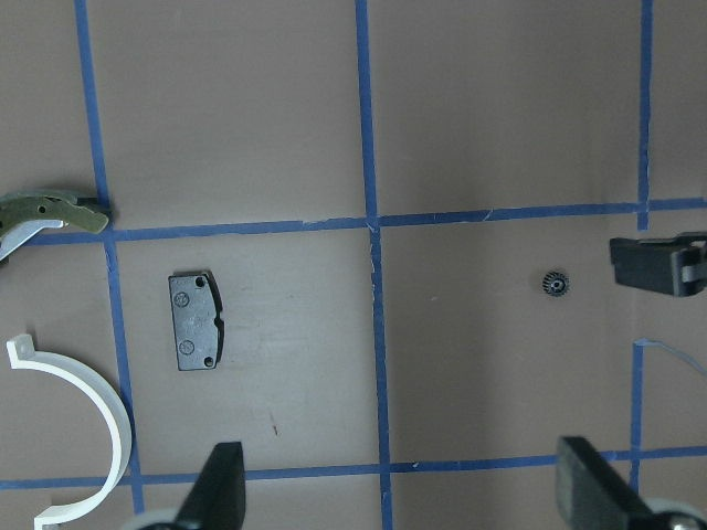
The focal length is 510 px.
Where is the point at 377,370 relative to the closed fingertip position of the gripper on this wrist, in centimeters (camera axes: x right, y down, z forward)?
(0.7, 4.0, 32.0)

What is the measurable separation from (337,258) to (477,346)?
15.4cm

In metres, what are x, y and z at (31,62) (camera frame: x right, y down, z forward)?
(-0.281, -0.177, 0.440)

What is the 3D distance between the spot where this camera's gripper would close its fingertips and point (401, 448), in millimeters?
353

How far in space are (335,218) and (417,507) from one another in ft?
0.959

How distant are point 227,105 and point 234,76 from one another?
0.025 m

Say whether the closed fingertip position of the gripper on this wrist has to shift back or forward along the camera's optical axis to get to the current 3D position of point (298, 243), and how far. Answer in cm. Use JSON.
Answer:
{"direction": "forward", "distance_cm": 30.3}

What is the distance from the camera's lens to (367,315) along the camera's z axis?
18.61 inches

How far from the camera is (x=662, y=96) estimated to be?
0.445 m

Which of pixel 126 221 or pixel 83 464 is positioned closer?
pixel 126 221

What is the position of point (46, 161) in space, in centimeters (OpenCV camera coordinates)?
(-27.4, -9.3, 45.3)

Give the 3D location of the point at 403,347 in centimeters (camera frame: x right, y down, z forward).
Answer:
(4.4, 7.5, 47.7)

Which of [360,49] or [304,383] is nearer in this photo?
[360,49]

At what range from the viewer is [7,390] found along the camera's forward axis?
1.584ft

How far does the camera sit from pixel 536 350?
1.567ft

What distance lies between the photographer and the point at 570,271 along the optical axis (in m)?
0.467

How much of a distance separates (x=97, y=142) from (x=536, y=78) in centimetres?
38.7

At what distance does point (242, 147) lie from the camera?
0.451 meters

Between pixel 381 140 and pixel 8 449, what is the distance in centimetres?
46.1

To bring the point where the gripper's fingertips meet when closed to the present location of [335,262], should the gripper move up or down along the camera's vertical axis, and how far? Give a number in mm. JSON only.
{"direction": "up", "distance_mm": 62}

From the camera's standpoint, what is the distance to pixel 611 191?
17.97 inches

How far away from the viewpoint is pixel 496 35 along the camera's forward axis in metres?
0.438

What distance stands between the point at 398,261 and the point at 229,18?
0.255 meters

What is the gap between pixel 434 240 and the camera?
46.3 cm
